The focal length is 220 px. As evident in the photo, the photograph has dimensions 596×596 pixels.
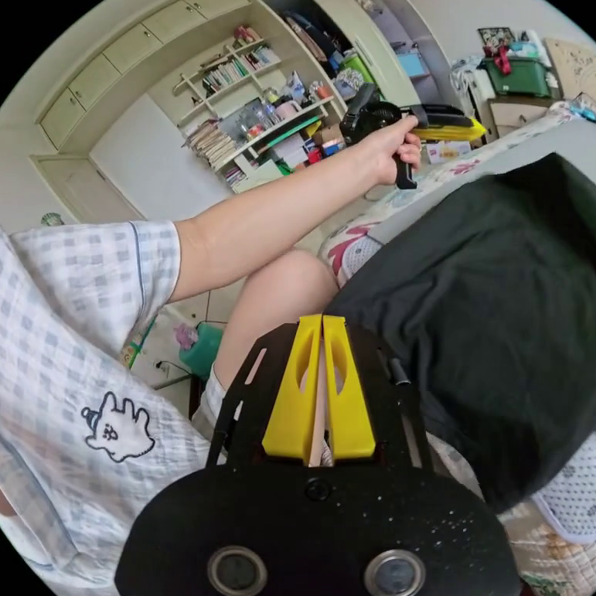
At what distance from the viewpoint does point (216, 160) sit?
1.511 m

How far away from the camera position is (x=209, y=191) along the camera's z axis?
210.1cm

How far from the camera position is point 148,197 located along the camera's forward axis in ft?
6.359

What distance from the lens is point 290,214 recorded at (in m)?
0.231

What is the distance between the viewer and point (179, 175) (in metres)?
1.923

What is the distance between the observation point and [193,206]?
213.9 cm

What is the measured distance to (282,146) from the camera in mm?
1789

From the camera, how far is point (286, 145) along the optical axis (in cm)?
179.5
